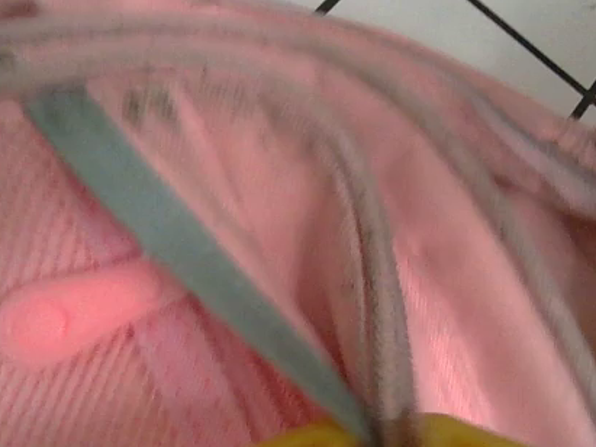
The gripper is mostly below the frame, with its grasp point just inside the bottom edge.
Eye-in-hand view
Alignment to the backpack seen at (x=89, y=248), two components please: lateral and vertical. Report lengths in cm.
left: 7, up: 1

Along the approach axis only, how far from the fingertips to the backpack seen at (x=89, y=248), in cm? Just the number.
6

